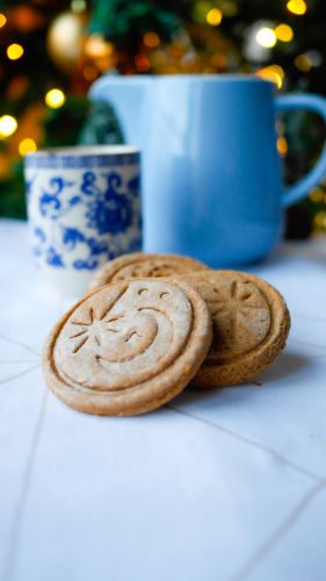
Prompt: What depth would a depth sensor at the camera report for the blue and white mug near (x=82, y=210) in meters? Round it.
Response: 0.46 metres

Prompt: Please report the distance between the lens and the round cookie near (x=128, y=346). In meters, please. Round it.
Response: 0.36 metres

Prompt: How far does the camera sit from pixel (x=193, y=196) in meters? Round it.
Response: 0.49 metres

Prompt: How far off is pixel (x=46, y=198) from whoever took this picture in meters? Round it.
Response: 0.46 metres

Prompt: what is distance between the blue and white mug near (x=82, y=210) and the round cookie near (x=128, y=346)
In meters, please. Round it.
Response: 0.12 metres

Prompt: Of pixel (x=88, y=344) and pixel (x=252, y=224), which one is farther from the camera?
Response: pixel (x=252, y=224)

